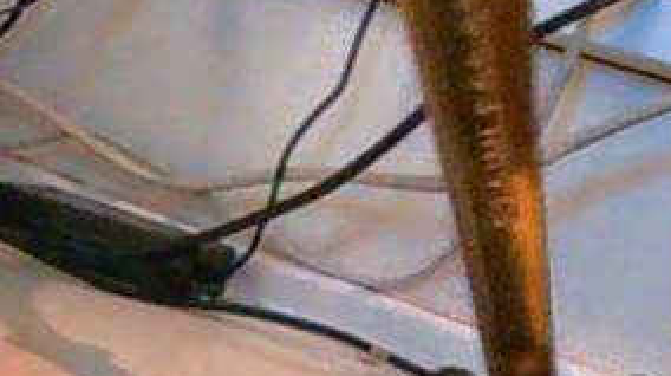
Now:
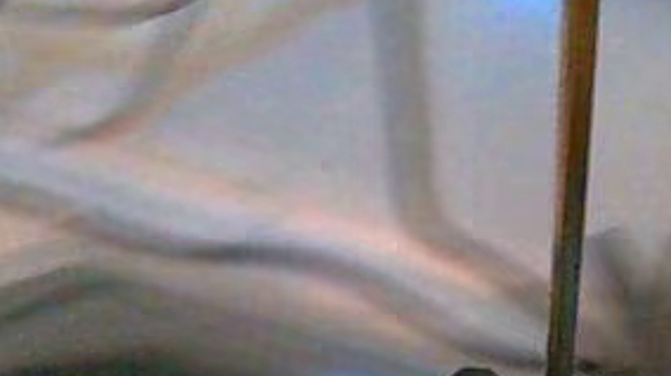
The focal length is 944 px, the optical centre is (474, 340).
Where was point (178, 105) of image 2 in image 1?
hidden
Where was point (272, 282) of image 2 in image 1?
out of view
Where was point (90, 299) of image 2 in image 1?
out of view
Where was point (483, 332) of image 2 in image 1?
out of view
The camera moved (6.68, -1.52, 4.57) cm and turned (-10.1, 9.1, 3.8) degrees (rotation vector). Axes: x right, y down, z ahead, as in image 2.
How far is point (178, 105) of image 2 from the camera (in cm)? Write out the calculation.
In image 1: hidden, so can't triangulate
Estimated depth ~ 49.4 cm
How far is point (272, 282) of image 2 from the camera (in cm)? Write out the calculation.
In image 1: out of view, so can't triangulate
Estimated depth ~ 49.4 cm
